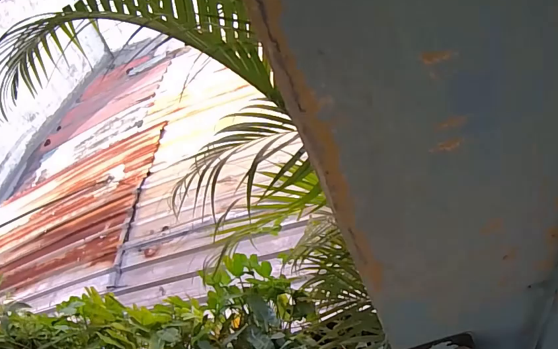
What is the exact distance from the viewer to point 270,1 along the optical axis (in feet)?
0.415

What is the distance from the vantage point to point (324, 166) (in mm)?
178

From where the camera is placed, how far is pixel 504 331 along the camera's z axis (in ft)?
1.035

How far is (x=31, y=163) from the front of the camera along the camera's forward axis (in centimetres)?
691.2
